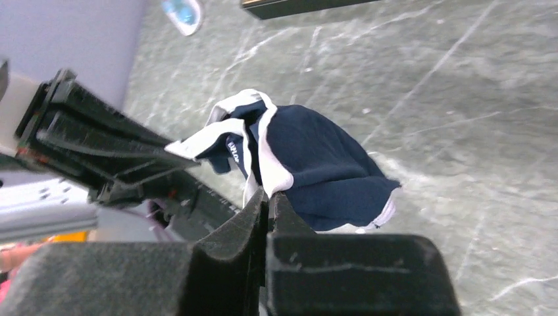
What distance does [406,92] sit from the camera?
34.9 centimetres

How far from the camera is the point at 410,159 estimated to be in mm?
345

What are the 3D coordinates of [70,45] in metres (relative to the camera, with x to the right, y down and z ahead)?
(-0.470, -0.244, 0.621)

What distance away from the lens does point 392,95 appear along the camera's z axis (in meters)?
0.359

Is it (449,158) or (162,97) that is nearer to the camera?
(449,158)

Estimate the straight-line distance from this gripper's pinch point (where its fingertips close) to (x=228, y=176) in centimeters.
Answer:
38.1

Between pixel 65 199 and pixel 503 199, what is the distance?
2.087 ft

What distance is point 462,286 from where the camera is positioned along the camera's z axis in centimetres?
31.1

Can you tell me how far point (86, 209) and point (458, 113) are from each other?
2.745ft

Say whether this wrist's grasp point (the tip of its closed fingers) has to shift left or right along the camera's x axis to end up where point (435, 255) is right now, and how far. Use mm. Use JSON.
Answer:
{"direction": "right", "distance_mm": 24}

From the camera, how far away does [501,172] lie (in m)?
0.295

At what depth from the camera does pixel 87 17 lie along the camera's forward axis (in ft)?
2.052

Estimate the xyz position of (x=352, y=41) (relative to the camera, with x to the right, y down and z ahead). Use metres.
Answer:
(0.094, -0.159, 0.391)

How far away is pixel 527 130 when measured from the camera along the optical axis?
284mm

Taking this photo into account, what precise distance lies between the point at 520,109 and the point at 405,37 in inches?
5.89

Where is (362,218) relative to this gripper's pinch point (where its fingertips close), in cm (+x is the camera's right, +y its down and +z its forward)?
(6.0, 2.4, 4.8)

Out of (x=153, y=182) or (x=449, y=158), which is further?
(x=153, y=182)

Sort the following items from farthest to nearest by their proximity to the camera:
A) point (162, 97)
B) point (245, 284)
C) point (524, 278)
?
1. point (162, 97)
2. point (524, 278)
3. point (245, 284)

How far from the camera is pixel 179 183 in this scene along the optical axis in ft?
1.894

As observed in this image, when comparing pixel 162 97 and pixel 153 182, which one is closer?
pixel 153 182

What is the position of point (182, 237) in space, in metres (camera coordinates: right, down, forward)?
(-0.208, 0.167, 0.584)

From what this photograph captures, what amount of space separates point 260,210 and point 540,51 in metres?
0.338

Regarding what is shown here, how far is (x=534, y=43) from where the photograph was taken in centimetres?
28.2

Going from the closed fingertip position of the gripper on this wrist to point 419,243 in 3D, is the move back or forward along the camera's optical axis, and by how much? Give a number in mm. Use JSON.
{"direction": "back", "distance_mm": 115}

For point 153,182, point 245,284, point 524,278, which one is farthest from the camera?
point 153,182

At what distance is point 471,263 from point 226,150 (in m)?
0.288

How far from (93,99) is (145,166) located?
0.239 ft
